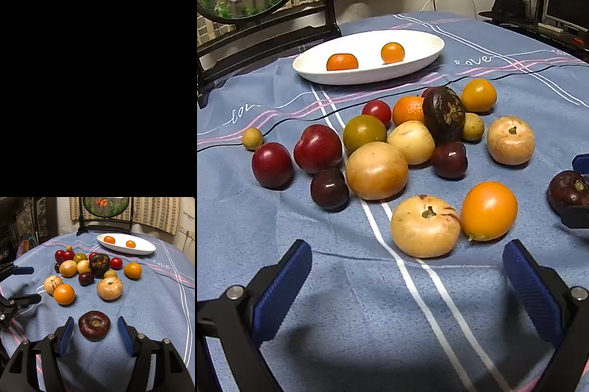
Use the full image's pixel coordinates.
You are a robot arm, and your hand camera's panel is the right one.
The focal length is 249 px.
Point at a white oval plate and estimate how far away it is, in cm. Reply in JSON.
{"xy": [431, 40], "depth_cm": 41.0}
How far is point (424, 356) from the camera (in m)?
0.10
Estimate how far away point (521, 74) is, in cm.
33.7
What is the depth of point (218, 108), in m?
0.34
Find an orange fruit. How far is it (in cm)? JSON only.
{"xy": [489, 211], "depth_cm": 13.9}
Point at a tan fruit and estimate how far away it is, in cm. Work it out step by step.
Location: (425, 225)
Edge pixels: (390, 229), (460, 223)
Size in pixels = √((460 - 390)² + (229 - 223)²) = 70 px
Real size ≈ 4.0 cm
Distance = focal length × real size / size in pixels = 249 × 4.0 / 70 = 14.2 cm
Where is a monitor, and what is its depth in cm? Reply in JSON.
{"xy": [574, 2], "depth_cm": 98.3}
